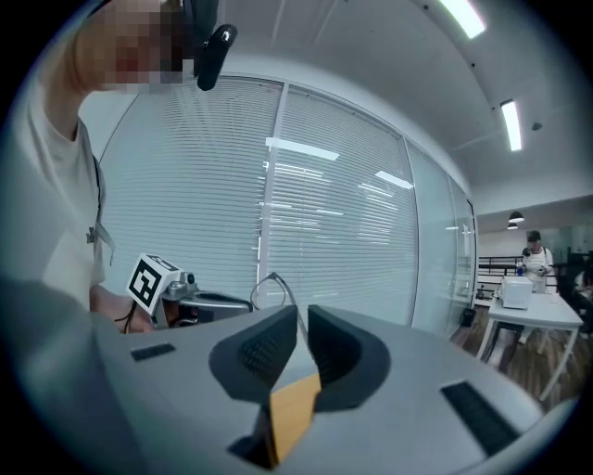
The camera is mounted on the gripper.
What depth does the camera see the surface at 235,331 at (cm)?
Maybe 6.2 cm.

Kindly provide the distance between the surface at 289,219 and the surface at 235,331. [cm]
Just about 56.5 cm.

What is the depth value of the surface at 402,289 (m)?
I'd estimate 0.824 m.

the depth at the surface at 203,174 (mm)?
514 mm from the camera.

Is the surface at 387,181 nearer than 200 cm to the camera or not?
Yes

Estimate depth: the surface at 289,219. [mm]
Maybe 612 mm.

